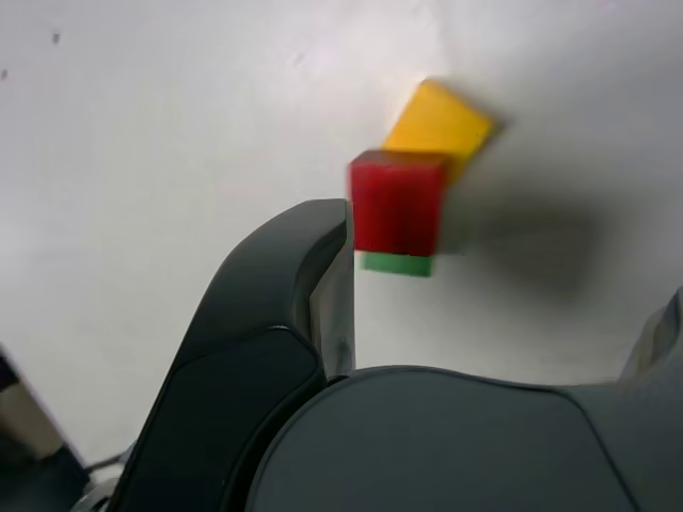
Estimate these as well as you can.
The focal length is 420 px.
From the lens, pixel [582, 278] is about 0.26 m away.
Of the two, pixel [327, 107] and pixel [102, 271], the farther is pixel [102, 271].
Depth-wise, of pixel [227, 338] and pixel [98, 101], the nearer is pixel [227, 338].
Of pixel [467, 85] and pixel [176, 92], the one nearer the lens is pixel [467, 85].
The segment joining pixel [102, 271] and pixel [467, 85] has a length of 0.31 m.
